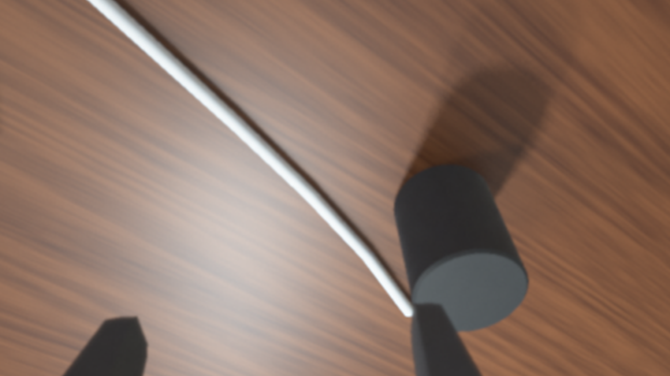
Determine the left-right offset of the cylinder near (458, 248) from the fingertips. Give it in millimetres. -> For the cylinder near (458, 248): 45 mm to the right.
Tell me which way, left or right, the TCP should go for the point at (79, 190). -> I'm going with left.
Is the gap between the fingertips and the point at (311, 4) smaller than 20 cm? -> yes
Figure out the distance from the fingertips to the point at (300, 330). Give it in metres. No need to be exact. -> Close to 0.15 m.
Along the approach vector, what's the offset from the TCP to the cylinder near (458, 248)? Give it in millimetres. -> Approx. 57 mm.
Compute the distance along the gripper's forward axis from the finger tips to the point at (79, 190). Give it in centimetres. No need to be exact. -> Still 10 cm.
